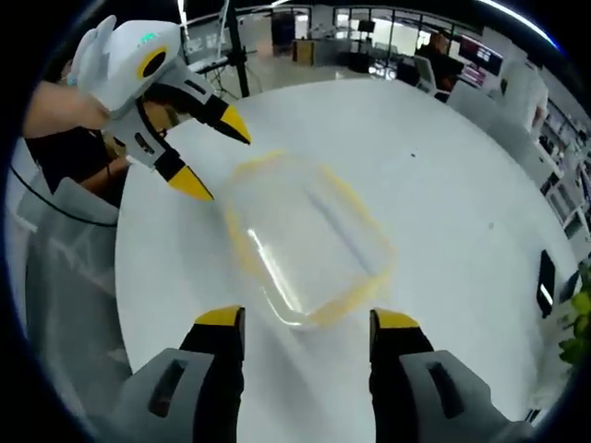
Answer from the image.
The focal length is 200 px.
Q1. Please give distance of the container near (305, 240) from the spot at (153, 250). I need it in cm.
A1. 22.3 cm

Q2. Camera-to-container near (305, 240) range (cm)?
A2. 23.1 cm

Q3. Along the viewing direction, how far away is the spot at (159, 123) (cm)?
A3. 124.7 cm

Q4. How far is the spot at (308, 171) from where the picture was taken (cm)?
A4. 29.6 cm

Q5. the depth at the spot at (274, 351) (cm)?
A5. 16.3 cm

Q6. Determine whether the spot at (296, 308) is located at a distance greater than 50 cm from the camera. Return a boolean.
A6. false

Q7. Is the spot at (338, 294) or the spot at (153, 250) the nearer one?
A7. the spot at (338, 294)

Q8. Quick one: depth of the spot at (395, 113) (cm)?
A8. 43.5 cm

